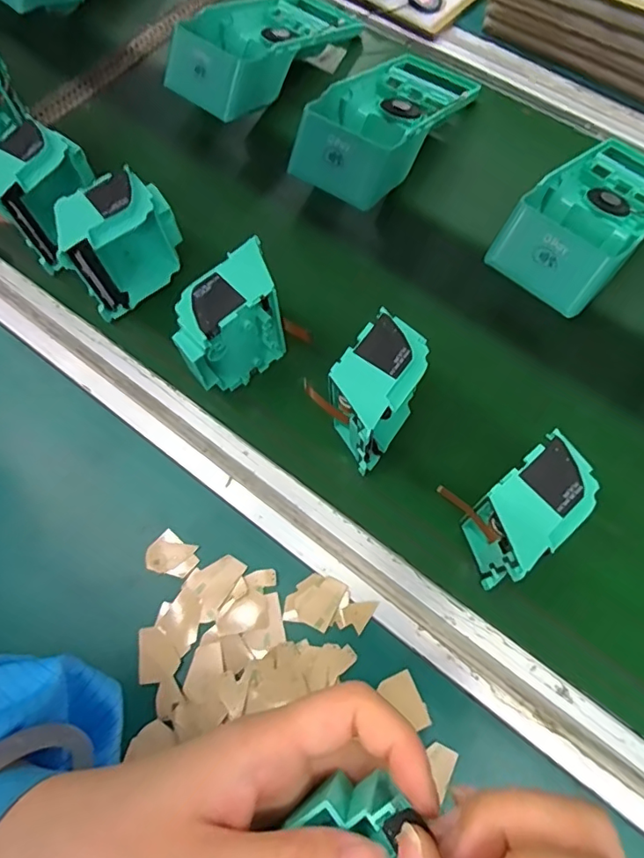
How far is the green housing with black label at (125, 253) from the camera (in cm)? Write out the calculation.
Endpoints: (77, 190), (152, 294)
True size ≈ 8.9 cm
Size in pixels = sqrt((152 - 77)^2 + (294 - 190)^2) = 128 px
Focal length ≈ 520 px
Depth = focal length * true size / size in pixels = 520 * 8.9 / 128 = 36.2 cm
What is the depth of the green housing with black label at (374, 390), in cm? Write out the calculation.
Endpoints: (335, 430), (427, 341)
True size ≈ 7.9 cm
Size in pixels = sqrt((427 - 335)^2 + (430 - 341)^2) = 128 px
Depth = focal length * true size / size in pixels = 520 * 7.9 / 128 = 32.1 cm
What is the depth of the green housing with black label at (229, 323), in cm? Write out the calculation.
Endpoints: (183, 359), (276, 290)
True size ≈ 7.5 cm
Size in pixels = sqrt((276 - 183)^2 + (359 - 290)^2) = 116 px
Depth = focal length * true size / size in pixels = 520 * 7.5 / 116 = 33.6 cm
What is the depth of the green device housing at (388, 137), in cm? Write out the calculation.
Endpoints: (429, 61), (315, 187)
True size ≈ 13.9 cm
Size in pixels = sqrt((429 - 315)^2 + (187 - 61)^2) = 170 px
Depth = focal length * true size / size in pixels = 520 * 13.9 / 170 = 42.5 cm
